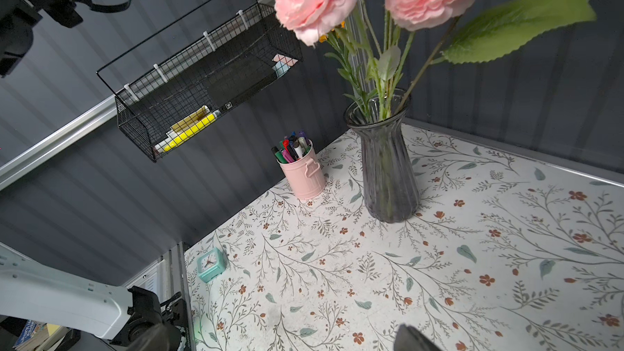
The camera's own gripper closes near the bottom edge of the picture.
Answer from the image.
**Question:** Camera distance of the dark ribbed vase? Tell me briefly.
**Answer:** I'd estimate 0.399 m.

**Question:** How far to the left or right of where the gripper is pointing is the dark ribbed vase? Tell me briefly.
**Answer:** Should be 0.171 m right.

